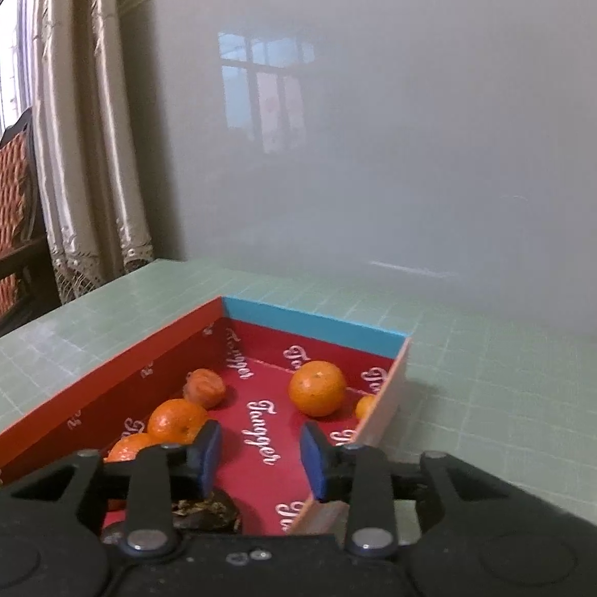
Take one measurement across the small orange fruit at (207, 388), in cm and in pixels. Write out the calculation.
True size ≈ 3.1 cm
Opposite edges: (187, 379), (224, 397)
Apparent size = √((224 − 187)² + (397 − 379)²) = 41 px
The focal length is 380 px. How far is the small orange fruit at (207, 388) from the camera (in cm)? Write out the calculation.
Depth = focal length × true size ÷ apparent size = 380 × 3.1 ÷ 41 = 28.7 cm
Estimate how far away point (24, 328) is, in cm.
44.5
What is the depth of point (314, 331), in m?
0.286
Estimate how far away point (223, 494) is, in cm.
18.5
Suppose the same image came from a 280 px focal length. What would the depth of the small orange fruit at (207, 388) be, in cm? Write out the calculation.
Depth = focal length × true size ÷ apparent size = 280 × 3.1 ÷ 41 = 21.2 cm
